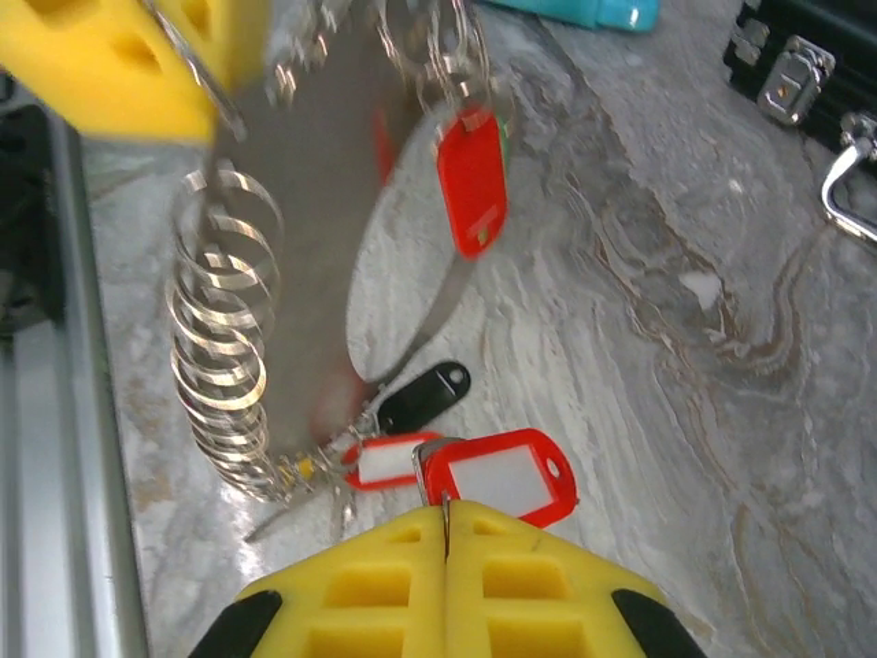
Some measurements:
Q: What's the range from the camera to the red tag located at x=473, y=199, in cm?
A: 14.0 cm
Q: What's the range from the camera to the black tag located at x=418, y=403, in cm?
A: 24.9 cm
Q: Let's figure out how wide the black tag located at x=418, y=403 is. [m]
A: 0.020 m
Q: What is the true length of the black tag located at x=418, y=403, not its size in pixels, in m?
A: 0.050 m
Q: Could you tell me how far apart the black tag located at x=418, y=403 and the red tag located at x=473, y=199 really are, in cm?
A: 13.0 cm
